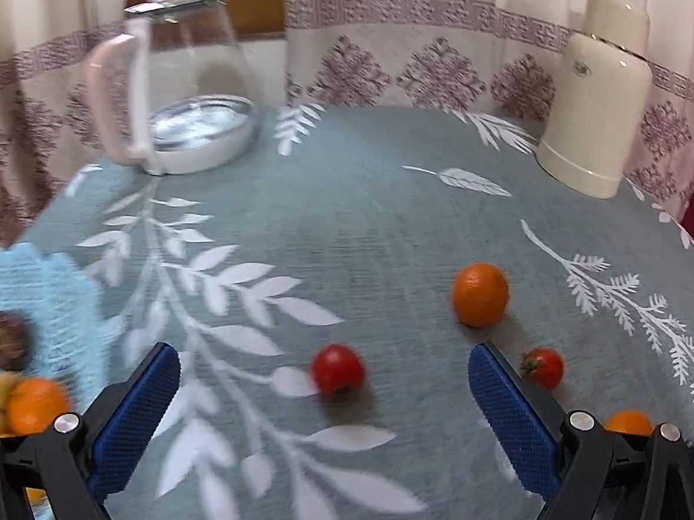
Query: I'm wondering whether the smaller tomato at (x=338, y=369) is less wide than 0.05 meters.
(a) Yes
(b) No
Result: a
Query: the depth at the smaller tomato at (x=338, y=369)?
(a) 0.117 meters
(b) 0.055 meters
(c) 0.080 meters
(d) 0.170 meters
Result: d
